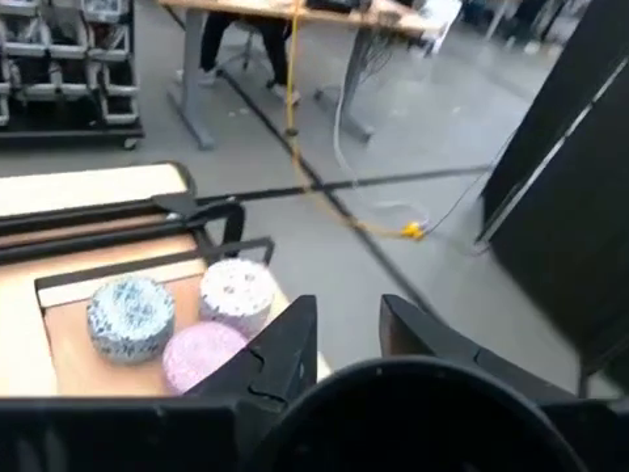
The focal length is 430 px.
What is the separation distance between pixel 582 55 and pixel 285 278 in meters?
1.730

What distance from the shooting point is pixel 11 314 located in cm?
47.1

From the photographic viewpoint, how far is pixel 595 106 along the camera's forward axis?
1837 millimetres

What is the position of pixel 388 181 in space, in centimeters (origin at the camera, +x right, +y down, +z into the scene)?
(44.7, -33.0, 258.6)

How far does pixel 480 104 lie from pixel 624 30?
2395 mm

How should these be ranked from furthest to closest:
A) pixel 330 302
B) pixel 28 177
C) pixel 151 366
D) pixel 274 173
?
pixel 274 173 > pixel 330 302 > pixel 28 177 > pixel 151 366

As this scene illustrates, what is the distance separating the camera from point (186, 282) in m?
0.385

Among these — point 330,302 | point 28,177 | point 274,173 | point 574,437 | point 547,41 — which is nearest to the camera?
point 574,437

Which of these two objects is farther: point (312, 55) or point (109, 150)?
point (312, 55)

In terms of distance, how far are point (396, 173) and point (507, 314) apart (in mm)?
1104

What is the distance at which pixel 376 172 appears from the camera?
8.644 ft

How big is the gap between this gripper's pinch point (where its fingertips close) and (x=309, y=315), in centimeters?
1.9

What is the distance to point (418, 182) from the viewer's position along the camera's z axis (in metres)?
2.671

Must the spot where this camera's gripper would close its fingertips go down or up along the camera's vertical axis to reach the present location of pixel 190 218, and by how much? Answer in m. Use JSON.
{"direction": "up", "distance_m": 0.045}

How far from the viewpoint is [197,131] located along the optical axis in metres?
2.354

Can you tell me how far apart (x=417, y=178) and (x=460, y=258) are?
70.9 cm

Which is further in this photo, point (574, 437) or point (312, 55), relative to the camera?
point (312, 55)

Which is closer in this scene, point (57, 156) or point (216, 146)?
point (57, 156)

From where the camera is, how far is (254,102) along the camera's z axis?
2.923 m

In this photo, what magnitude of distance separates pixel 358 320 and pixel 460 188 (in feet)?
4.776

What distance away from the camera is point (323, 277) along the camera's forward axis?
1.844 m

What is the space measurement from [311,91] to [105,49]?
174.0 centimetres

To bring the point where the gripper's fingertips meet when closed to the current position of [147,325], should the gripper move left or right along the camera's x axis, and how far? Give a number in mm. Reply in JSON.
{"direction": "left", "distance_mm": 127}

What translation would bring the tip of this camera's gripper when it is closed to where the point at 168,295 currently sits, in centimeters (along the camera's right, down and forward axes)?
(-11.9, 2.7, 21.1)

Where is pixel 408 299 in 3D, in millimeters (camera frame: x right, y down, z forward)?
(411, 280, 1877)

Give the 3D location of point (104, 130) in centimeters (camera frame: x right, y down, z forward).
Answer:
(-102.1, -51.1, 201.9)

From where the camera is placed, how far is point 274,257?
185.6 centimetres
